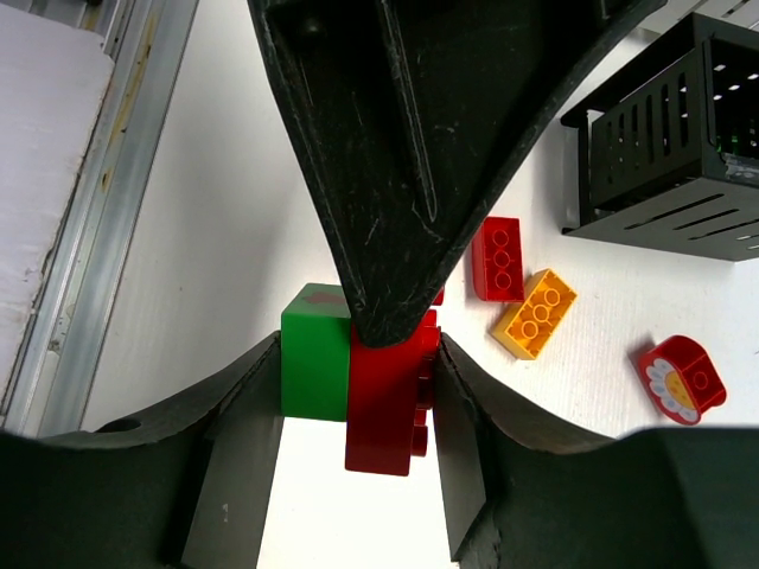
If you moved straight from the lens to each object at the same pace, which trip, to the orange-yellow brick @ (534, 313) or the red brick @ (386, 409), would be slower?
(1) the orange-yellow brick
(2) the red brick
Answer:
1
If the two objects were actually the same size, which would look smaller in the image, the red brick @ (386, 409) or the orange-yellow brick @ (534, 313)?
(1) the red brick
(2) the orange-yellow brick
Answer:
2
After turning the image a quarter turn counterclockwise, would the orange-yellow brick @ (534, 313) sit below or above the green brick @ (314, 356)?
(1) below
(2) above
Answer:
2
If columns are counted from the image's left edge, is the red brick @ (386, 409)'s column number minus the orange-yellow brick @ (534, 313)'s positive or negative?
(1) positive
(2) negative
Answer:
2
